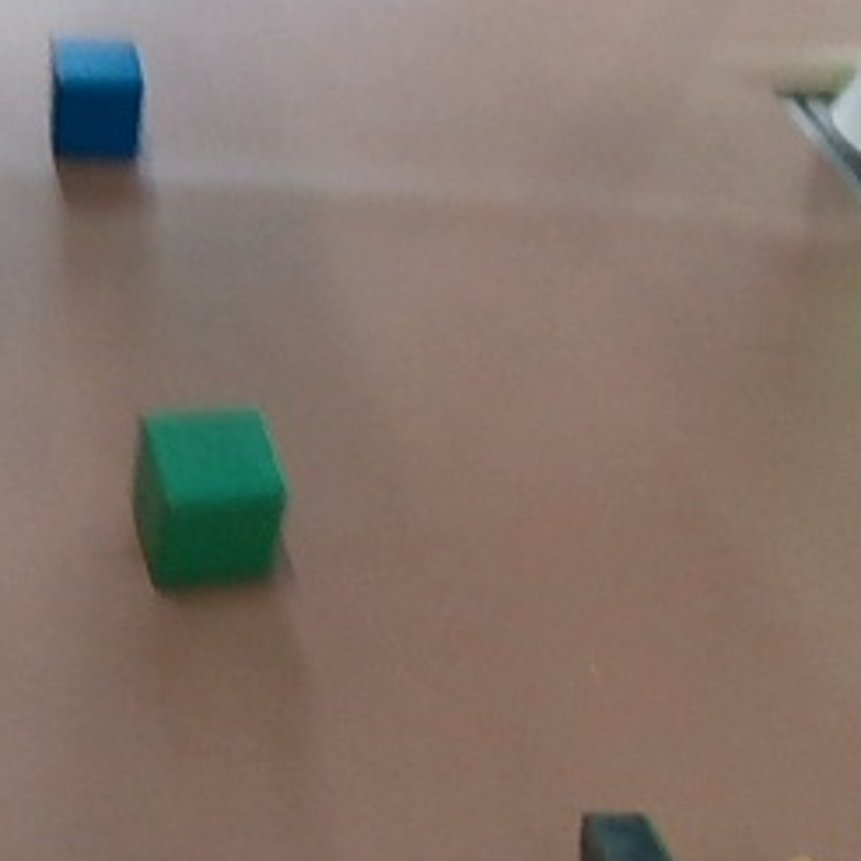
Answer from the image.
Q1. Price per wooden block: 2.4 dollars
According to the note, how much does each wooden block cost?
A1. Each wooden block costs 2.4 dollars.

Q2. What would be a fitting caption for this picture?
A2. Two coloured cubes on a brownish surface

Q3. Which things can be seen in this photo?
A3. A blue cube, a green cube, a dark tip at the bottom edge, and a partly visible pale and white object at the upper right.

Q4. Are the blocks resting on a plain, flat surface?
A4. Yes, they are.

Q5. How far should the jaws open to grab the blue cube at (x=96, y=99)?
A5. 5.1 centimeters

